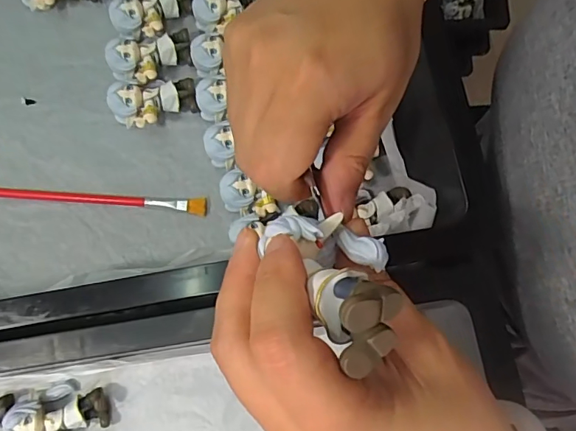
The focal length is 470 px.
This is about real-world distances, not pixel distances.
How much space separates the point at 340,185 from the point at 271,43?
0.054 metres

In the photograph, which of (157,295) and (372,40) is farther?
(157,295)

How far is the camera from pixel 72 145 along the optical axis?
1.152 feet

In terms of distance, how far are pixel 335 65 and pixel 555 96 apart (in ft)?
0.458

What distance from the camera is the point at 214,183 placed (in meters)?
0.351

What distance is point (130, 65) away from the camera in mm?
346

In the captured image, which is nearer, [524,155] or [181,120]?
[524,155]

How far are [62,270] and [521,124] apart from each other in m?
0.305

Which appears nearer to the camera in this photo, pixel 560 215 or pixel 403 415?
pixel 403 415

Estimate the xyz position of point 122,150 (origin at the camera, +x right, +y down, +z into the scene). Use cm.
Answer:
(-12.6, -4.9, 35.4)

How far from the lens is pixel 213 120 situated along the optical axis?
0.355 m

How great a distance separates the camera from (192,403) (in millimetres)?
299

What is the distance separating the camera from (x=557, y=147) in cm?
23.6

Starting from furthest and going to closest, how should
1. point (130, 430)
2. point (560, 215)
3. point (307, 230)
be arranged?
1. point (130, 430)
2. point (560, 215)
3. point (307, 230)

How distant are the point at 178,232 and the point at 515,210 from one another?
21.7 cm

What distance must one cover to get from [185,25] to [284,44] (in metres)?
0.256

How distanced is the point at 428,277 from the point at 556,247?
0.082m

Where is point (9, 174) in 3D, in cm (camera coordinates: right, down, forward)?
(-20.9, -3.0, 34.3)

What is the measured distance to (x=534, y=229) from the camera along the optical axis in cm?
24.1

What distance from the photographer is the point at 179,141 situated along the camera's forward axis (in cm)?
35.7

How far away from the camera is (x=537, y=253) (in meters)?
0.238

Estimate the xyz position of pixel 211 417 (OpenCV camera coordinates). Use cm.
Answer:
(-5.0, 13.1, 29.7)

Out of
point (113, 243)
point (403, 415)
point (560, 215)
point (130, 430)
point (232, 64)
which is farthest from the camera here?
point (113, 243)
